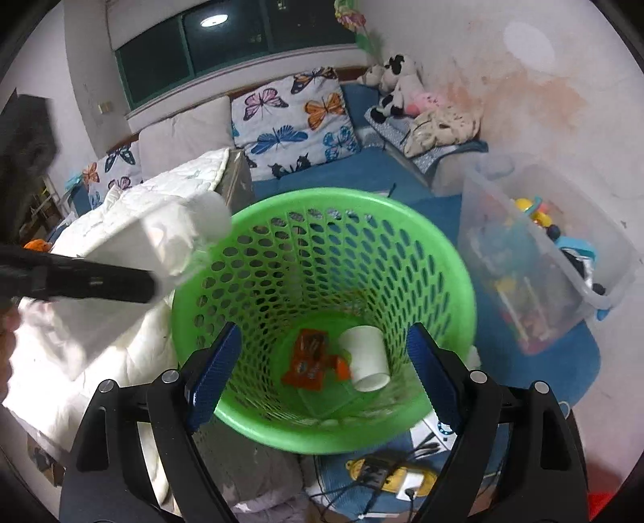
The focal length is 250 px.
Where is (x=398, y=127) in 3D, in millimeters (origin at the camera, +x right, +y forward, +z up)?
(324, 937, 574)

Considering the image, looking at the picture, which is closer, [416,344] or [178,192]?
[416,344]

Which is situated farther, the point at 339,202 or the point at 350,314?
the point at 350,314

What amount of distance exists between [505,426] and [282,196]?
532mm

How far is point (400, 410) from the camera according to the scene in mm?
131

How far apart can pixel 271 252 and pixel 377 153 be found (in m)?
1.01

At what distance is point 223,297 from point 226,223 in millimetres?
125

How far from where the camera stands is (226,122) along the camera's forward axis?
0.99 meters

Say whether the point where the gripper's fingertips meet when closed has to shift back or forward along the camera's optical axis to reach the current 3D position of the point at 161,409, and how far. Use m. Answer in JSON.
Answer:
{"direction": "back", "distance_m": 0.078}

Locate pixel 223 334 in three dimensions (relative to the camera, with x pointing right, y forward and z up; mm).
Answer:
(-43, 98, -32)

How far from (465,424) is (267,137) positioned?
1.19 meters

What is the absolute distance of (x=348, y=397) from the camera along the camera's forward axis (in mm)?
333

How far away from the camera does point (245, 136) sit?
1021 mm

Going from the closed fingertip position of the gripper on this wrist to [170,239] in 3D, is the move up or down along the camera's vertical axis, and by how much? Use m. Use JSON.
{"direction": "up", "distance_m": 0.048}

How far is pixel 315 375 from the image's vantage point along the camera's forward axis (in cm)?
35.4

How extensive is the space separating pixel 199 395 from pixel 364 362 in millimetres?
282

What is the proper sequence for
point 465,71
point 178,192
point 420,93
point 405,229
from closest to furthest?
point 405,229
point 178,192
point 465,71
point 420,93

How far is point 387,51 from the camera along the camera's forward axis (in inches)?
42.02

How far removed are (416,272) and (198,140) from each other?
3.834 feet

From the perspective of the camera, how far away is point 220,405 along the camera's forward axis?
135 mm

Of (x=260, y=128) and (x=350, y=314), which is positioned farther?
(x=260, y=128)

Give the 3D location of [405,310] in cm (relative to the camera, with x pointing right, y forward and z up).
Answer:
(10.4, 30.3, -6.6)

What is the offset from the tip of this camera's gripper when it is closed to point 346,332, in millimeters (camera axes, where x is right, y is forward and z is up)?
(32, 226, -70)

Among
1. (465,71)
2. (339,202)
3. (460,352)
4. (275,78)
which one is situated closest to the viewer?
(460,352)

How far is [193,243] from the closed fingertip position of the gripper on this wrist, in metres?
0.09

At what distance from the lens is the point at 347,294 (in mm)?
390

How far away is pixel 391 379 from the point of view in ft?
0.99
